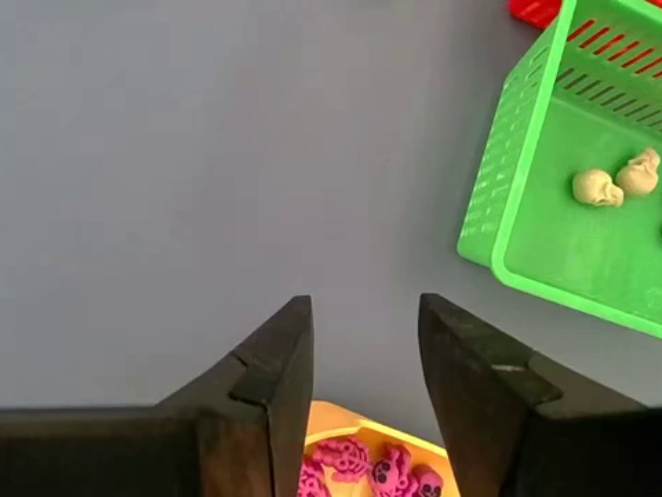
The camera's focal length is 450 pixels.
Which side border of the image, right or left, has more space between it and the green basket at pixel column 625, row 83?
Answer: left
Suppose the cream skull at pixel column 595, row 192 gets bumped leftward in the photo. Does that move it toward the centre?
Answer: yes
